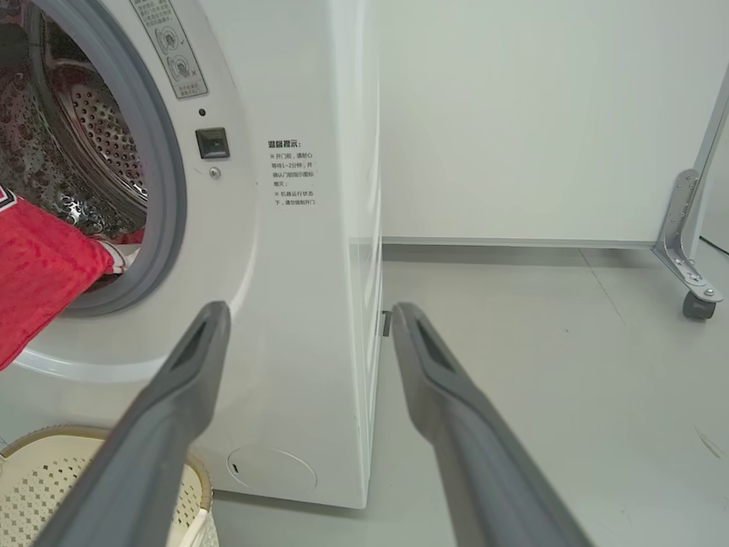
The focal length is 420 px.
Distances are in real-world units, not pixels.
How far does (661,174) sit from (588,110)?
191 millimetres

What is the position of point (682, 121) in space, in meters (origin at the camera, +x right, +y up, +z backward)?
(0.533, 0.256, -0.800)

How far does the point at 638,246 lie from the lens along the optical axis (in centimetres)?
92.1

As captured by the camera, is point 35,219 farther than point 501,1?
No

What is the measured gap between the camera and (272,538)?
452mm

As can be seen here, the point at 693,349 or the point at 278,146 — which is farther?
the point at 693,349

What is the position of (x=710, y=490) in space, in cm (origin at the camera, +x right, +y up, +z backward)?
(40.7, -25.6, -52.0)

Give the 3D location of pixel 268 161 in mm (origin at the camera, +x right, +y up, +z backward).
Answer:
(-62, 72, -264)

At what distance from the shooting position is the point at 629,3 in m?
0.719

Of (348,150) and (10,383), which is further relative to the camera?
(10,383)

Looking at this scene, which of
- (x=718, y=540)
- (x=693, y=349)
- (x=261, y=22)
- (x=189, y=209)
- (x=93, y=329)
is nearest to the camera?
(x=261, y=22)

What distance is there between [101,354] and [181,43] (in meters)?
0.306

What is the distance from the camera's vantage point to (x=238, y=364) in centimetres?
35.7

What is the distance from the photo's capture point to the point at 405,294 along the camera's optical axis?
2.903 ft

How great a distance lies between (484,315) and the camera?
828 millimetres

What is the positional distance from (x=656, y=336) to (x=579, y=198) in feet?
0.927

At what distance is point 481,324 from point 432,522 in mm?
402

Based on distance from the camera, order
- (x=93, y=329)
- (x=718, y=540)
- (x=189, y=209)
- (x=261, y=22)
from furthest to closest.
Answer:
1. (x=718, y=540)
2. (x=93, y=329)
3. (x=189, y=209)
4. (x=261, y=22)

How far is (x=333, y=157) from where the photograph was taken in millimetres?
265

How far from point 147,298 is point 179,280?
42 millimetres

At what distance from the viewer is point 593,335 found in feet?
2.526

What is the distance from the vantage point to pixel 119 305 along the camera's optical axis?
349 millimetres

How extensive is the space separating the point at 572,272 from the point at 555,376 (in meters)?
0.342
